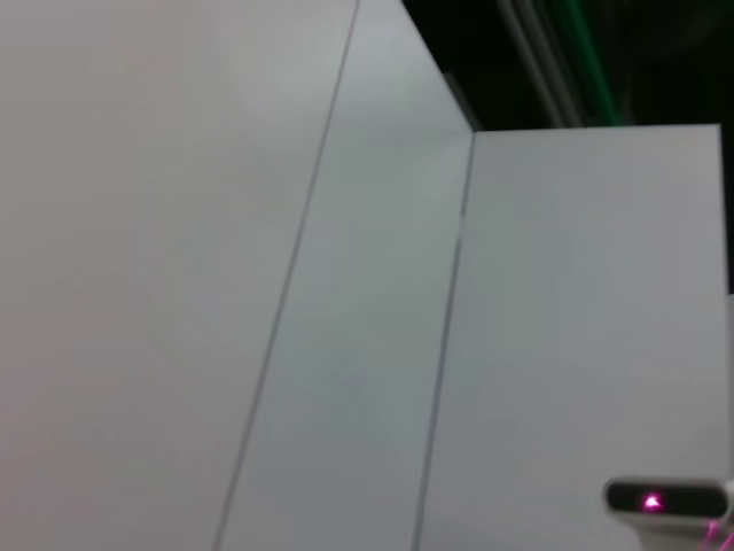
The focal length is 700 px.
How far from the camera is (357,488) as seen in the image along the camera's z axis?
800 millimetres

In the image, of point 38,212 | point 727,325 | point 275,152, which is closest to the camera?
point 38,212

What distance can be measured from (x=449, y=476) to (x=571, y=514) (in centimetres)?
15.6

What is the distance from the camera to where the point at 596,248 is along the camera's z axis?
1010 mm

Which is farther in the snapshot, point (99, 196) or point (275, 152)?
point (275, 152)

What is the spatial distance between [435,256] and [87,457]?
588 mm

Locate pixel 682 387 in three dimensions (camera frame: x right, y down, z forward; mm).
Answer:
(412, 138, 898)

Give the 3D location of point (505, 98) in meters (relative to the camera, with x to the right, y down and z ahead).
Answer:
(0.612, -0.760, 2.948)

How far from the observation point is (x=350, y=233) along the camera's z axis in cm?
79.9

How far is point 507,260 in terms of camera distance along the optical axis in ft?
3.39

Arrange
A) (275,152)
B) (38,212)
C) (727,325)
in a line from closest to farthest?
1. (38,212)
2. (275,152)
3. (727,325)

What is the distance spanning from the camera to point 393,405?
0.88 meters

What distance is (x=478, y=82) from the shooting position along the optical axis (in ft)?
9.61

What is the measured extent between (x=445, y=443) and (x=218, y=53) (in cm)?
58.0

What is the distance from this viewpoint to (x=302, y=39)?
0.73 m

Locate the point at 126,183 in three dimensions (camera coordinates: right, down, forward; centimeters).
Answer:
(-17.5, -7.2, 52.8)

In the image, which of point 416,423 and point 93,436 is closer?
point 93,436

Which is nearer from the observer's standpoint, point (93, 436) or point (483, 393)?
point (93, 436)

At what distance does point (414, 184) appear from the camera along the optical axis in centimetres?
94.2

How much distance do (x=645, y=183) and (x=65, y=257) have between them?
0.85 metres

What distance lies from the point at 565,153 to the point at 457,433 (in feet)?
1.56

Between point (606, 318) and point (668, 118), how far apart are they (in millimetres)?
2593

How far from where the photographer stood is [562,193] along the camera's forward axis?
3.499ft
